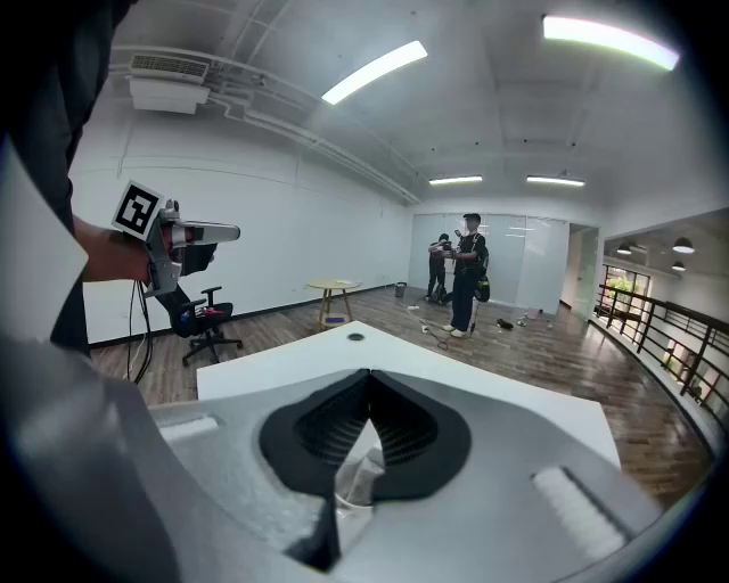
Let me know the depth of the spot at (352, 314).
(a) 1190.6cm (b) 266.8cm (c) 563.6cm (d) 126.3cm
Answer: (b)
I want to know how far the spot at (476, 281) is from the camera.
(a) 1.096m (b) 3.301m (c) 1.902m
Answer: (c)
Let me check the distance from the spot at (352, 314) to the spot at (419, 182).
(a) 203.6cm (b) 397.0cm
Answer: (b)
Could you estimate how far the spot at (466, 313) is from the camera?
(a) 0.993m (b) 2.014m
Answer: (b)
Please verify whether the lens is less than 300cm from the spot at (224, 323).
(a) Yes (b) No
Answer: (a)
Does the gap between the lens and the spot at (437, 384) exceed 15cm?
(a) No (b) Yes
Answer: (b)
